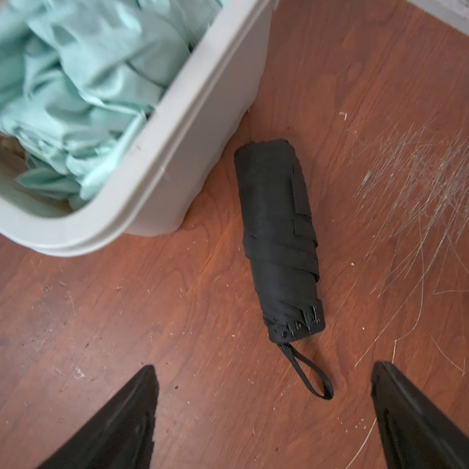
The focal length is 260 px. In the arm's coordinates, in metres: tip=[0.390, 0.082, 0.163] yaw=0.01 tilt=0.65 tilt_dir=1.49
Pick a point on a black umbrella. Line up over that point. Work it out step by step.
Black umbrella: pixel (279, 240)
Spot straight below the gripper: (259, 321)
Error right in the picture ≈ 0.014 m
Error up in the picture ≈ 0.062 m
Picture right, in the arm's axes = (cos(yaw), sin(yaw)) = (cos(0.01), sin(0.01)) = (1.000, 0.010)
Picture up, in the arm's axes = (-sin(yaw), cos(yaw)) = (-0.010, 1.000)
Move = error right × picture right + error up × picture up = 0.014 × (1.000, 0.010) + 0.062 × (-0.010, 1.000) = (0.013, 0.062) m
New position = tip + move = (0.390, 0.082) + (0.013, 0.062) = (0.403, 0.144) m
Distance to move = √(0.013² + 0.062²) = 0.063 m
Lined up before moving (within 0.02 m)? 0.063 ≥ 0.02, so no
